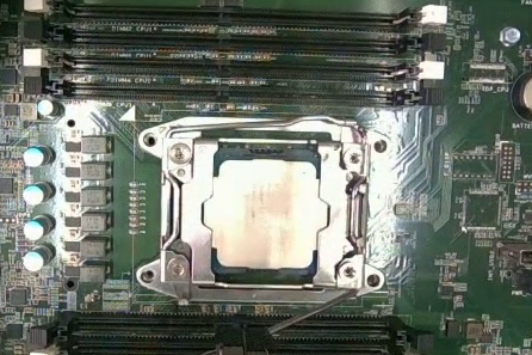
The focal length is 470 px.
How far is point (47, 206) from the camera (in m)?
0.20
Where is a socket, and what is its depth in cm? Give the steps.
Position in the image: (171, 232)
Edges: (161, 214), (366, 218)
Size in pixels = sqrt((366 - 161)**2 + (218 - 214)**2) = 205 px
Real size ~ 8.4 cm
Distance = focal length * real size / size in pixels = 470 * 8.4 / 205 = 19.3 cm
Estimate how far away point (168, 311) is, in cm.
19.9
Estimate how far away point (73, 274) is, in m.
0.20
